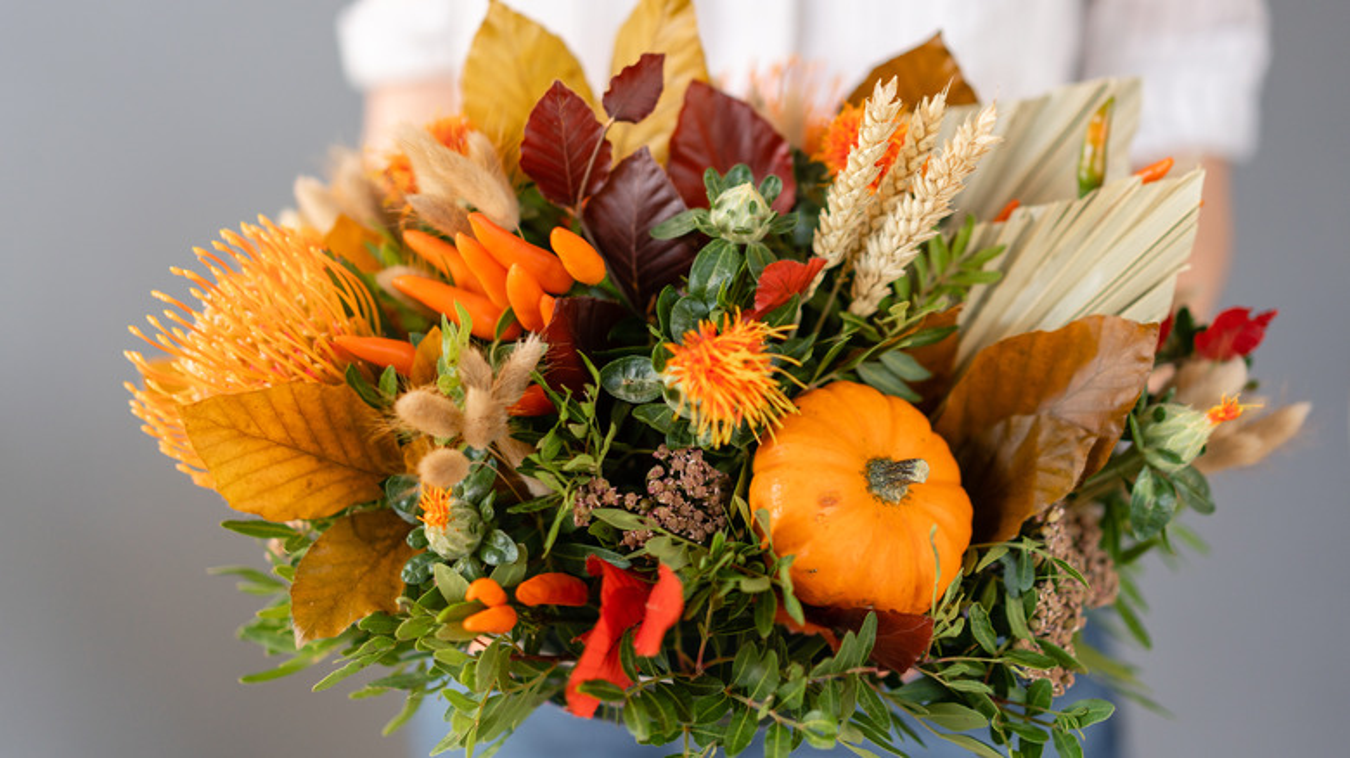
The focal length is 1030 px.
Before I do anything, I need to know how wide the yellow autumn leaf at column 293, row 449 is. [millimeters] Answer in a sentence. I'd say 47 millimetres.
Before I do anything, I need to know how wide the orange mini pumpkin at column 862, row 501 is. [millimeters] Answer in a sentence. I'd say 87 millimetres.
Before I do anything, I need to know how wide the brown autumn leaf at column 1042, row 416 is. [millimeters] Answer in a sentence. I'd say 60 millimetres.
